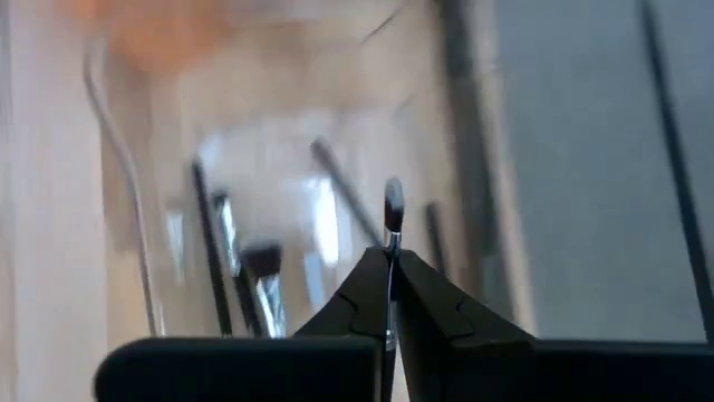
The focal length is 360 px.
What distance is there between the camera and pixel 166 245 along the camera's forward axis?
223 millimetres

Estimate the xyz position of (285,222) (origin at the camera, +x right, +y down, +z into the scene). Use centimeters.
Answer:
(-4.8, 1.3, 24.1)

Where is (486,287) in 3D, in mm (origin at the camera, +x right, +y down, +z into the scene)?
(93, 60, 259)

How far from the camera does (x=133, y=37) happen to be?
9.21 inches

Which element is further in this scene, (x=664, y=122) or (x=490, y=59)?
(x=664, y=122)

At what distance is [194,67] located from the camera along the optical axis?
0.797 feet

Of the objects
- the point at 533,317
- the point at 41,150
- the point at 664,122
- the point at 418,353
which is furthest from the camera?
the point at 664,122

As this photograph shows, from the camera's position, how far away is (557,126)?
0.307m

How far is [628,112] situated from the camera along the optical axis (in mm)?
327

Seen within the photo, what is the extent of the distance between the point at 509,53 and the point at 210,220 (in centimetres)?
27.5

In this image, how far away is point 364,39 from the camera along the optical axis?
275 mm

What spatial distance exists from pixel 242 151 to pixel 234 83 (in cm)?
4.9

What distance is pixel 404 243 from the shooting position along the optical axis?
255 millimetres

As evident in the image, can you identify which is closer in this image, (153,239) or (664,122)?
(153,239)

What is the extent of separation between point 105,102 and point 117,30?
4.8 centimetres

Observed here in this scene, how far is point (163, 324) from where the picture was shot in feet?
0.708

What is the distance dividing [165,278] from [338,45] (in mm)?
200
